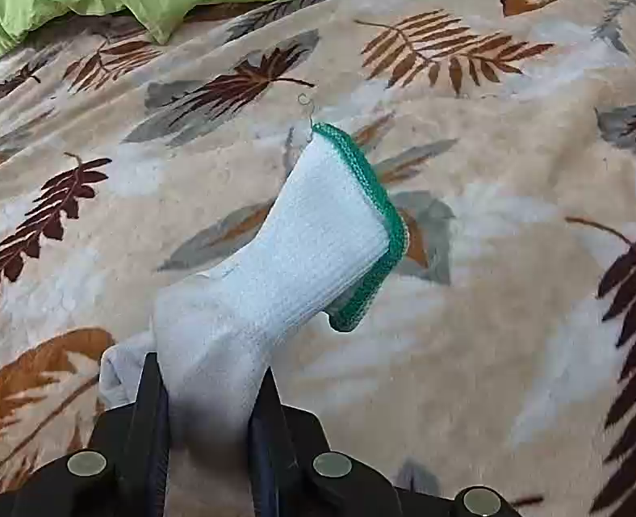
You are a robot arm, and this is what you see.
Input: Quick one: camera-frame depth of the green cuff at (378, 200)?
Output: 4.3 inches
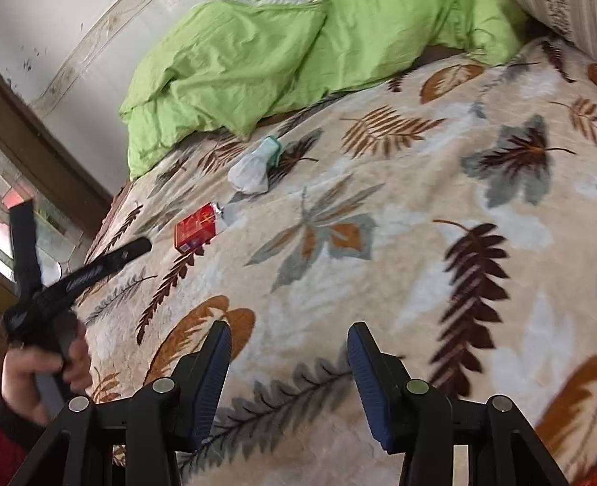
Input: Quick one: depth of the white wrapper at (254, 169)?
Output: 16.8 inches
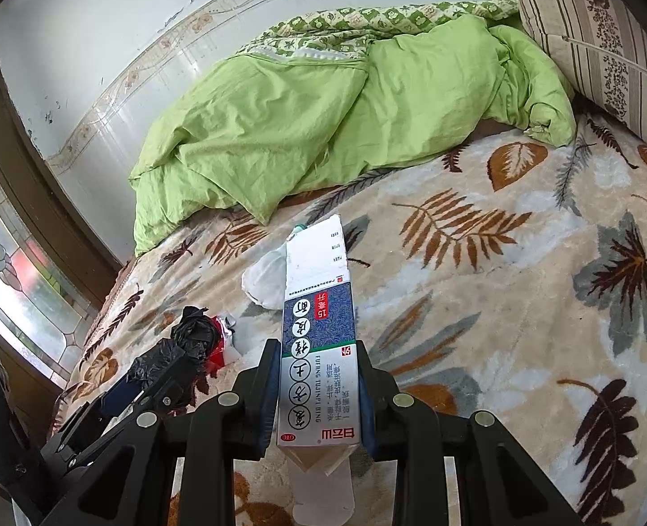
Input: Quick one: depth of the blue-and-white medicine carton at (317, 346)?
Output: 4.2 inches
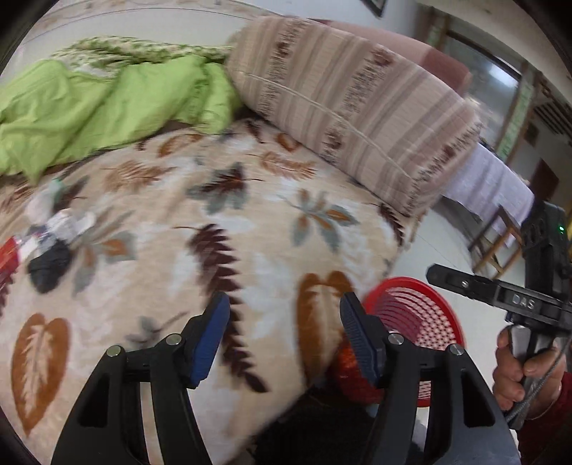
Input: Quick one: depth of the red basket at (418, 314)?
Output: 13.0 inches
